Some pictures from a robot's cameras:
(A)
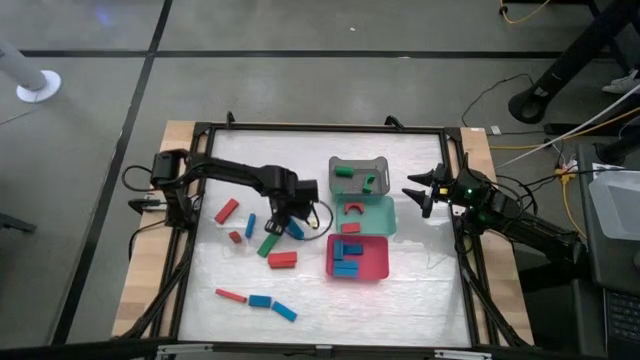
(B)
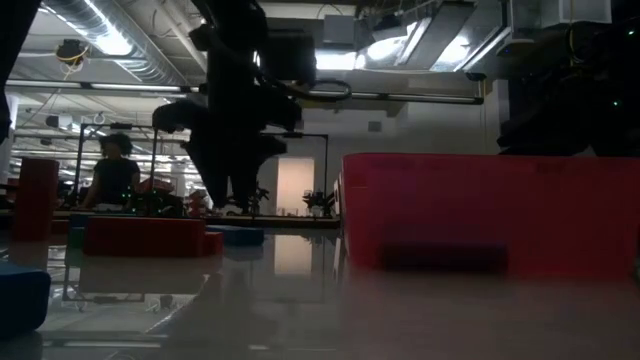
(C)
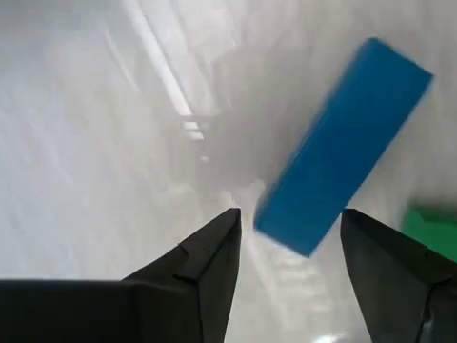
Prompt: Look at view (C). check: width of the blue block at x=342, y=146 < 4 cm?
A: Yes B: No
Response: A

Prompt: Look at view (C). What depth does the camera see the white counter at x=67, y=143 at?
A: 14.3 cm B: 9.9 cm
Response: A

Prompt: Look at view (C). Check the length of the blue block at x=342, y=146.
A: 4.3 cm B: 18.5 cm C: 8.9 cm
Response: C

